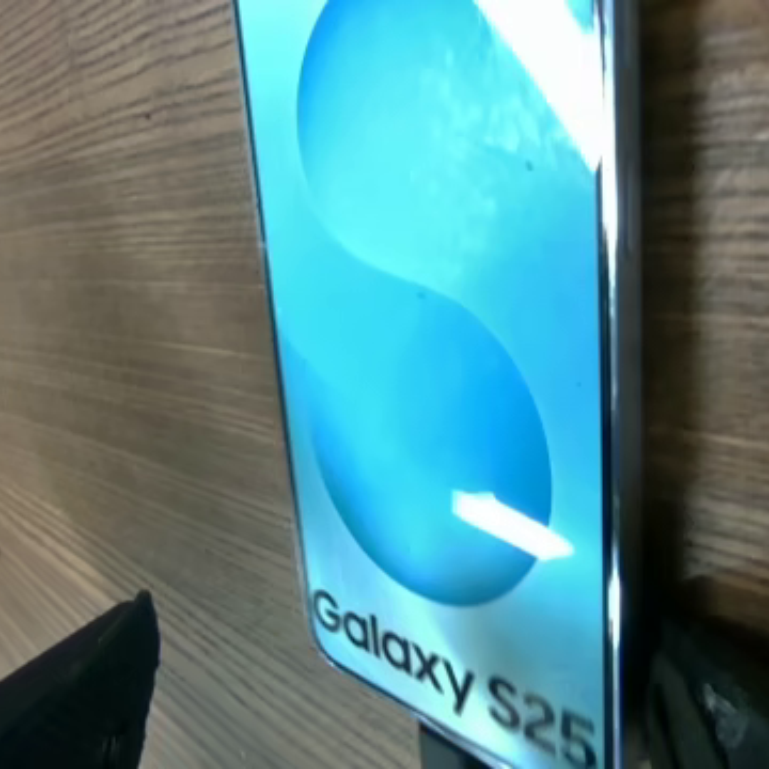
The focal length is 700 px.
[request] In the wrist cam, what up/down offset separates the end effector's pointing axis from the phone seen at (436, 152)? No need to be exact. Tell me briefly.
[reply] A correction of 61 mm up.
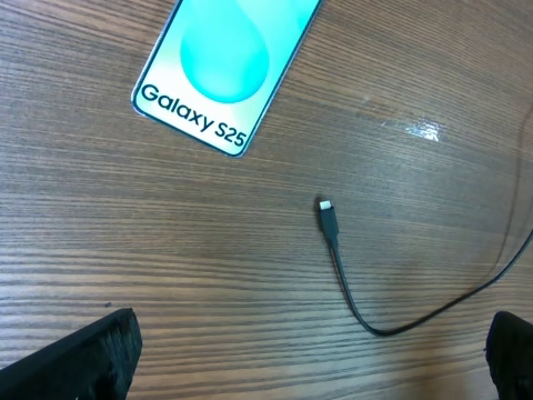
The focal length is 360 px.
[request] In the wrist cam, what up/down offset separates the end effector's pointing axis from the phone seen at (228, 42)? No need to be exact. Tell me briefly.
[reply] A correction of 63 mm up.
